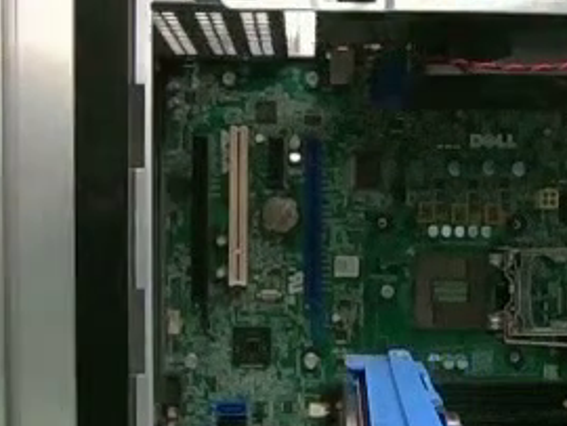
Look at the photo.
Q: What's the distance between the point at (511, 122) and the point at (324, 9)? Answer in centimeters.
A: 18.7 centimeters
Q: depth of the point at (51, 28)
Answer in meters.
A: 0.483 meters
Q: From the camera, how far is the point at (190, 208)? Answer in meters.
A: 0.459 meters
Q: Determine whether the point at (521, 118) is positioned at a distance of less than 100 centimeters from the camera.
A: Yes
